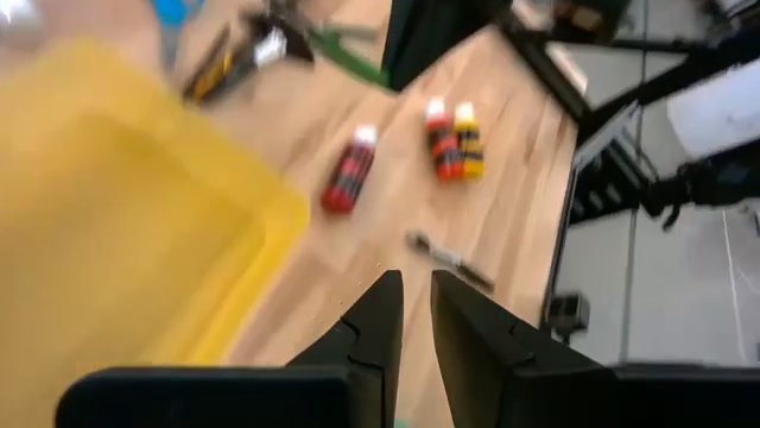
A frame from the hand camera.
Toward the blue-handled scissors at pixel x=172, y=23, does the yellow tray at pixel x=154, y=221 need to move up or down in the image? up
Looking at this shot, is the yellow tray at pixel x=154, y=221 on the left side of the fingertips? yes
Does a move to the right take the gripper toward the blue-handled scissors at pixel x=172, y=23? no
